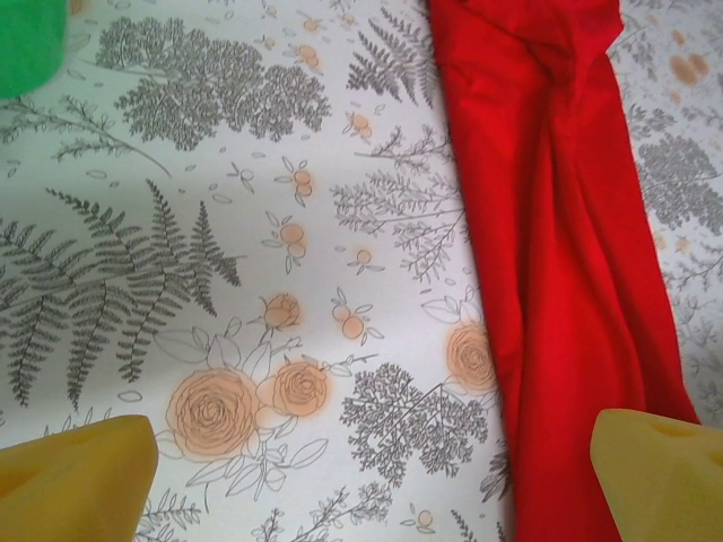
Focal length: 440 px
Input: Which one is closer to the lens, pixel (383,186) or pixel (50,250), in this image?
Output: Pixel (50,250) is nearer the lens.
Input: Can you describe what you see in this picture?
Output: A strip of red cloth lies loosely folded on a white surface printed with ferns and peach-coloured flowers, with a green object at the top left corner and two yellow gripper fingers at the bottom edges.
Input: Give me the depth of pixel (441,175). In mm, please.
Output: Roughly 297mm.
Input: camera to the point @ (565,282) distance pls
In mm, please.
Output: I'd estimate 288mm.
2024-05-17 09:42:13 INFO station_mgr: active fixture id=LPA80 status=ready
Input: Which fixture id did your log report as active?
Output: The active fixture id in the log is LPA80.
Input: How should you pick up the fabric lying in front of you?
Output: Pinch a raised fold gently between your fingers and lift slowly so it doesn't slip or drag.
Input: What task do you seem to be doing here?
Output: Probably handling or folding cloth
